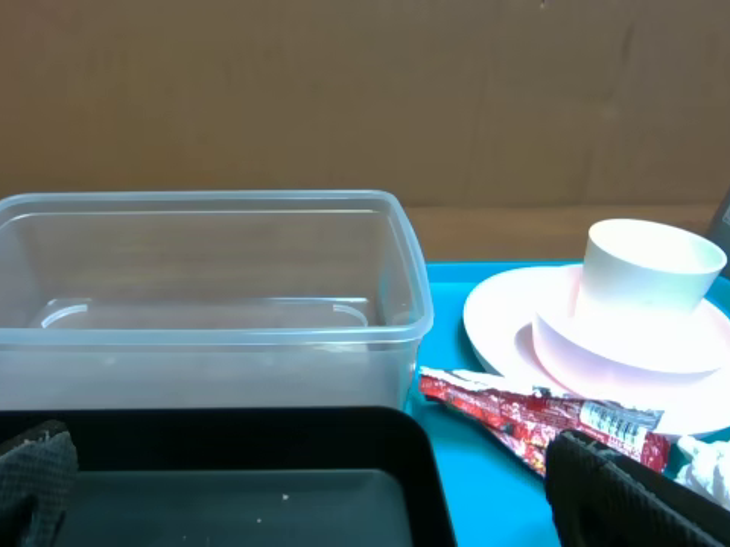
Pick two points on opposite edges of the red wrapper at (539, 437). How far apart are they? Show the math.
Physical span ≈ 4.5 cm
Edge pixels: (533, 468), (550, 389)
Span in the image = √((550 - 533)² + (468 - 389)²) = 81 px
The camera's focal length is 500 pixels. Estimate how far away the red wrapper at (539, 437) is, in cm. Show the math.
Distance from the camera = focal length × physical span / span in the image = 500 × 4.5 / 81 = 27.8 cm
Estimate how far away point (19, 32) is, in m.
0.533
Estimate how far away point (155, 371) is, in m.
0.260
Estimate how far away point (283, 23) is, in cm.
51.5
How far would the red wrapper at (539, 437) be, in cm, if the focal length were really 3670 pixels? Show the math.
Distance from the camera = focal length × physical span / span in the image = 3670 × 4.5 / 81 = 203.9 cm
